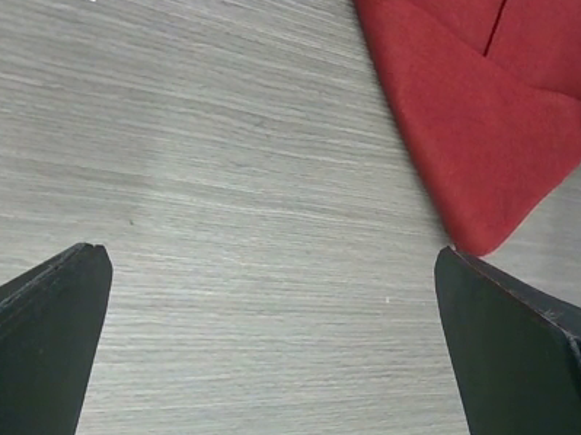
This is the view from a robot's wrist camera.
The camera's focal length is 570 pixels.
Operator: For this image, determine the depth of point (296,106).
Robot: about 34.7 centimetres
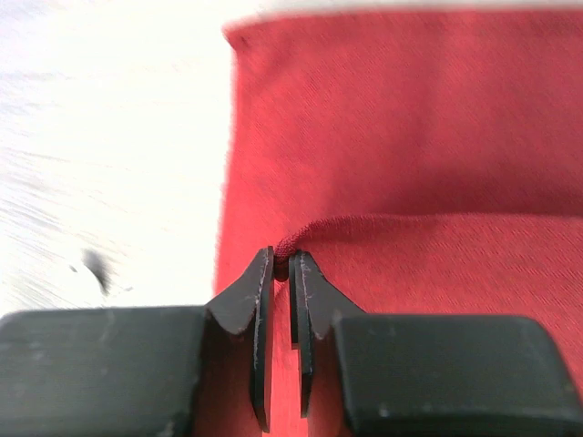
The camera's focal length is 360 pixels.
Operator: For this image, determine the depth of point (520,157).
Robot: about 15.5 centimetres
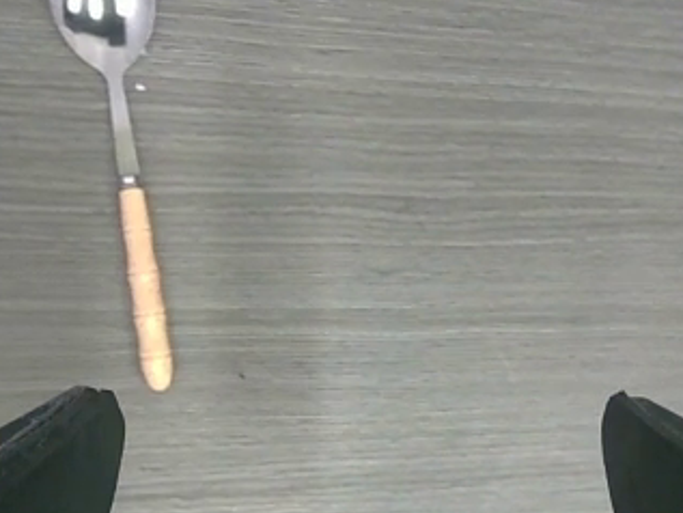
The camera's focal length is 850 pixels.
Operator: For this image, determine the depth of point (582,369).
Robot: about 35.5 centimetres
